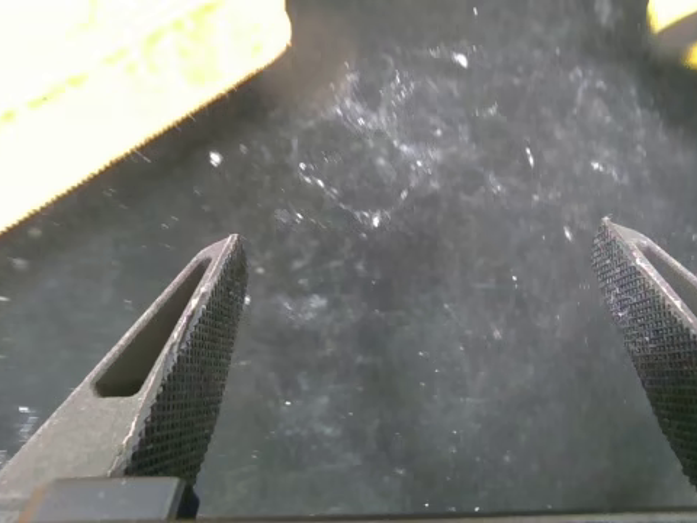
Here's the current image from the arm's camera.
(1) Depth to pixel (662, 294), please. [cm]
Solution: 8.5 cm
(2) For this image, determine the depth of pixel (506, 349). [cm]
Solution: 23.7 cm
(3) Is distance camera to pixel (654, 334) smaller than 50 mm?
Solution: no
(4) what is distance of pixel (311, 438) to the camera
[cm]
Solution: 21.6 cm
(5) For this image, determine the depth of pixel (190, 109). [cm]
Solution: 25.9 cm
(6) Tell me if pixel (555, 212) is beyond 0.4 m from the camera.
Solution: no
